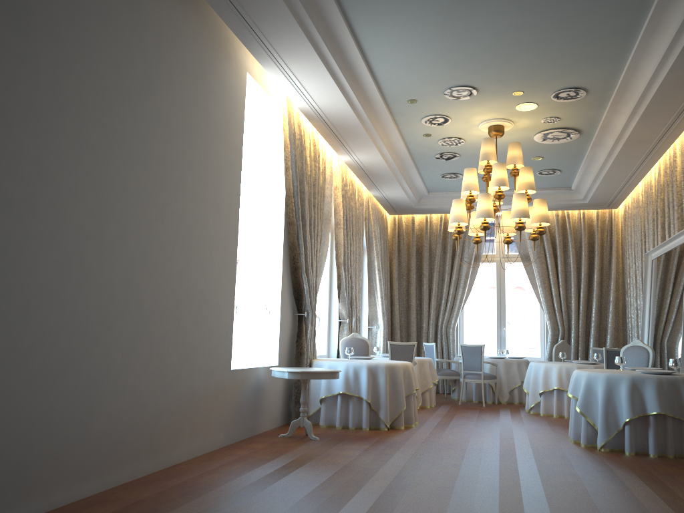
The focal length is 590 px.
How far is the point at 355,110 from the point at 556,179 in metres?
5.49

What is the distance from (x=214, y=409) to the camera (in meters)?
5.83

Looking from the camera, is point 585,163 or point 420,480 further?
point 585,163

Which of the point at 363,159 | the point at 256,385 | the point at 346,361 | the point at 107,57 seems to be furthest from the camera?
the point at 363,159

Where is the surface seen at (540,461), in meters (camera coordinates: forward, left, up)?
(5.70, -1.91, -1.98)

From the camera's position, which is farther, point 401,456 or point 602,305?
point 602,305

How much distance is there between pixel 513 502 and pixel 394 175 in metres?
7.25

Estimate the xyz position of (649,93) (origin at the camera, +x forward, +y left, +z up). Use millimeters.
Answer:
(7024, -3647, 1937)

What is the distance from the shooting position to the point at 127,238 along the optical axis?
4.49m

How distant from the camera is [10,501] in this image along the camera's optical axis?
339 centimetres

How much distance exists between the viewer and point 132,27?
4573 millimetres

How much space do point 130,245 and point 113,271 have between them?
0.93ft

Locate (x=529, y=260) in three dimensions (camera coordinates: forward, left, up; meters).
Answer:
(13.20, -4.17, -0.10)

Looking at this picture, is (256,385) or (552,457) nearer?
(552,457)

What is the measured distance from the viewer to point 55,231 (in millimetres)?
3756

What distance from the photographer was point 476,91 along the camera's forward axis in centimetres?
757

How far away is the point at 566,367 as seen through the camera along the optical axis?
9.37 meters

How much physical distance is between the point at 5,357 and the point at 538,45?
5.80 m

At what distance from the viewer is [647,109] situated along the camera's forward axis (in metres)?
7.37

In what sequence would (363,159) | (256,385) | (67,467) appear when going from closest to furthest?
(67,467) < (256,385) < (363,159)

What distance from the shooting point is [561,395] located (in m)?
9.40

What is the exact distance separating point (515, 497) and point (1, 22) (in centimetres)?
456

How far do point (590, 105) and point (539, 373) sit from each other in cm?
433
